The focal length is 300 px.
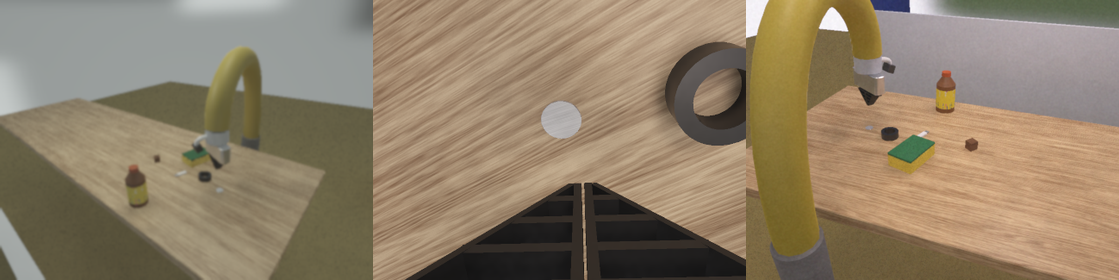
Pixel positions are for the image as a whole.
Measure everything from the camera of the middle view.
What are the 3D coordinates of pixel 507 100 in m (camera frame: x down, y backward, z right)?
(-0.023, -0.174, -0.029)

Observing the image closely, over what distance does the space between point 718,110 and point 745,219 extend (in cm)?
8.3

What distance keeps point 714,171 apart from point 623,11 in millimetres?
112

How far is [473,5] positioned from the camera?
15.3 centimetres

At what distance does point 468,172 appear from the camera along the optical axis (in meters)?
0.198

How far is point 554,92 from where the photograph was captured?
17.0cm

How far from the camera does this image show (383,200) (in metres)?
0.213

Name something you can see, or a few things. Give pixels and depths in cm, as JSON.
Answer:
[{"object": "coin", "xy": [561, 119], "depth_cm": 17.5}]

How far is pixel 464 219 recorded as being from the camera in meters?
0.216

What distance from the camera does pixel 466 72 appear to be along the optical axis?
0.168 metres

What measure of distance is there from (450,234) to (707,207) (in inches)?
6.91

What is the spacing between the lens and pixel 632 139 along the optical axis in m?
0.179

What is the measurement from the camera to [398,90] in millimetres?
177

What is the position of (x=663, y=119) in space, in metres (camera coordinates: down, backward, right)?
(-0.012, -0.172, 0.060)
